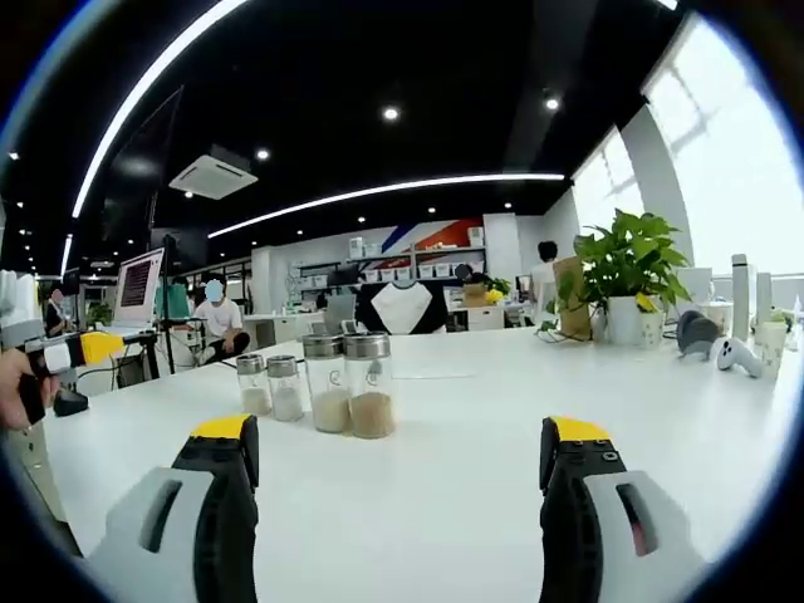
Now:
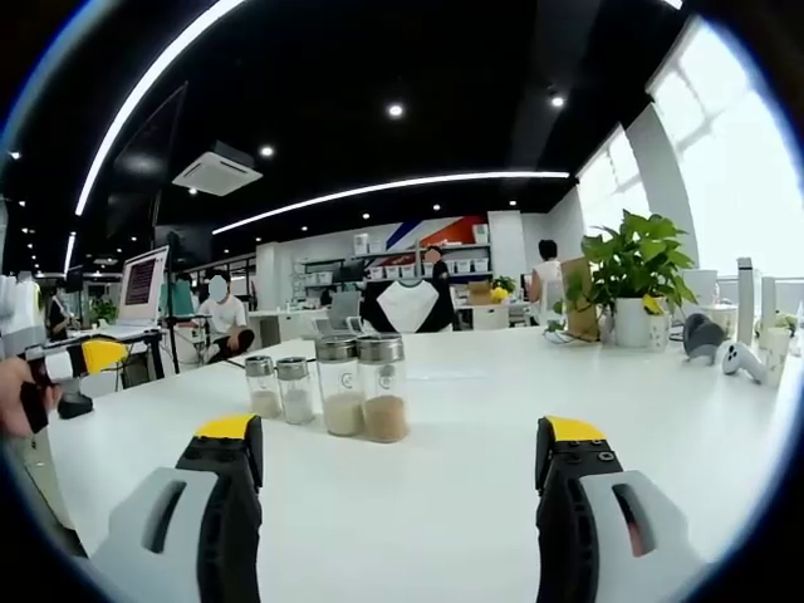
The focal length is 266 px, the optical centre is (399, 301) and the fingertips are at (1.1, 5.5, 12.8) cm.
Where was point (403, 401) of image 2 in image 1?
[390, 397]
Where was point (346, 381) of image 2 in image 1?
[334, 378]
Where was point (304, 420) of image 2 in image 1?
[294, 417]
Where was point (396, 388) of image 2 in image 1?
[383, 385]
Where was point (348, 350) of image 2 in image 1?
[335, 346]
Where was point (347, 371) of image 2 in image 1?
[335, 368]
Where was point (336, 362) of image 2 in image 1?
[323, 359]
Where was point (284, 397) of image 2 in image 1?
[274, 395]
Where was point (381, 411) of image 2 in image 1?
[367, 407]
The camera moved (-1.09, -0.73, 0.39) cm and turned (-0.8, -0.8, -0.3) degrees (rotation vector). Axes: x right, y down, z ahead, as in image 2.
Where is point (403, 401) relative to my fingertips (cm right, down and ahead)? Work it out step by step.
Match in image 1: (390, 397)
Lens distortion: small
With the camera's turn undone = (390, 397) rotated by (0.8, 0.8, 0.3) degrees = (393, 393)
Disparity in x = 393 - 403 = -10 px
Pixels from centre = 393 - 399 = -6 px
Depth = (focal length * move right - pixels from centre * move ahead) / disparity = (266 * (-1.09) - (-6) * 0.39) / (-10) = (-289.94 - (-2.34)) / (-10) = -287.6 / (-10) = 28.8 cm
Right of the camera ~ 0.5 cm
Down from the camera ~ 11.4 cm
From the fingertips = (right, down, depth) - fingertips = (0.5, 11.4, 28.8) - (1.1, 5.5, 12.8) = (-0.6, 5.9, 16.0) cm
Between the fingers? no
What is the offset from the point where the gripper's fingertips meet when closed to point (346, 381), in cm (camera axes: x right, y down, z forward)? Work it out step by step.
Match in image 1: (334, 378)
Lens distortion: small
With the camera's turn undone = (334, 378) rotated by (0.8, 0.8, 0.3) degrees = (338, 373)
Disparity in x = 338 - 346 = -8 px, too small to triangulate
Depth ~ 29.1 cm
Right of the camera ~ -6.2 cm
Down from the camera ~ 9.1 cm
From the fingertips = (right, down, depth) - fingertips = (-6.2, 9.1, 29.1) - (1.1, 5.5, 12.8) = (-7.3, 3.6, 16.3) cm
Between the fingers? no
